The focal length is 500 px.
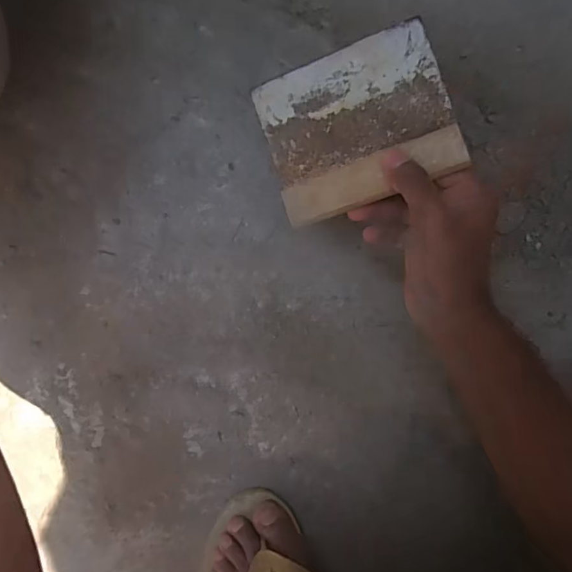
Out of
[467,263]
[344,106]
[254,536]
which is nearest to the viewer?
[467,263]

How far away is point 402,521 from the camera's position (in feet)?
1.638

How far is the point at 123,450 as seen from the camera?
48.2cm

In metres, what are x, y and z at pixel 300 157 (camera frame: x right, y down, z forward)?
(0.011, -0.093, 0.357)

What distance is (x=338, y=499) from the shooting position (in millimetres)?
502

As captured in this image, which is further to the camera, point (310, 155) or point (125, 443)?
point (125, 443)

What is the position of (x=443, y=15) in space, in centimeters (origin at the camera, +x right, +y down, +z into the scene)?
(12.8, -21.9, 39.4)

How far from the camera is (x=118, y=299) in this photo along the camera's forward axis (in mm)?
480

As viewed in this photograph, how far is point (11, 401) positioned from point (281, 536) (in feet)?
0.923

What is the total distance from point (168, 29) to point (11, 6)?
13.6 centimetres

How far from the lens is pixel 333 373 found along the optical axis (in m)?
0.504

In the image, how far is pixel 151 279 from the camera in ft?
1.589

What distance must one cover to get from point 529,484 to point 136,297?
363 millimetres

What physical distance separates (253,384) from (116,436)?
13.9cm

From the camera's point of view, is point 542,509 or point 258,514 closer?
point 542,509

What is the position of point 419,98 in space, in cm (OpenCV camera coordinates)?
(9.1, -12.8, 33.4)

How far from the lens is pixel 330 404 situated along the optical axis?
1.653 feet

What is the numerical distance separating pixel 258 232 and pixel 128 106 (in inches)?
6.80

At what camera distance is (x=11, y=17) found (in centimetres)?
44.7

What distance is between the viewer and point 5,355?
46.9 cm

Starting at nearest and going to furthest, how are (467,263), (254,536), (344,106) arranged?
(467,263)
(344,106)
(254,536)

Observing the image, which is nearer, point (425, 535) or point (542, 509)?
point (542, 509)

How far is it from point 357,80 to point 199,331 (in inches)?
10.84
